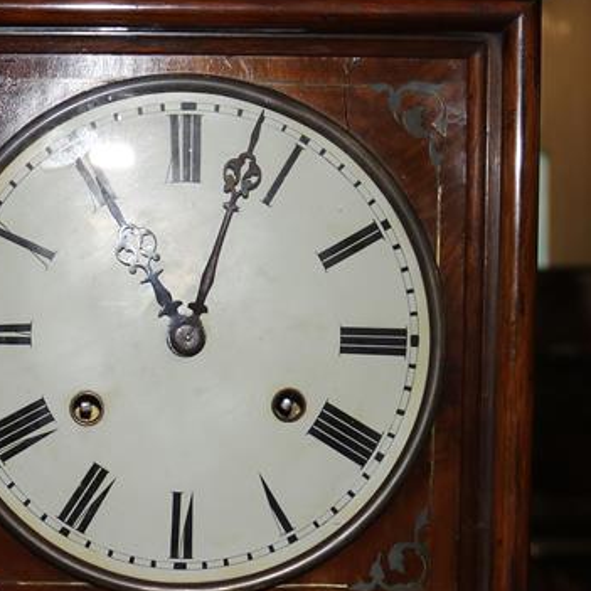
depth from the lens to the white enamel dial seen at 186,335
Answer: 81.6 cm
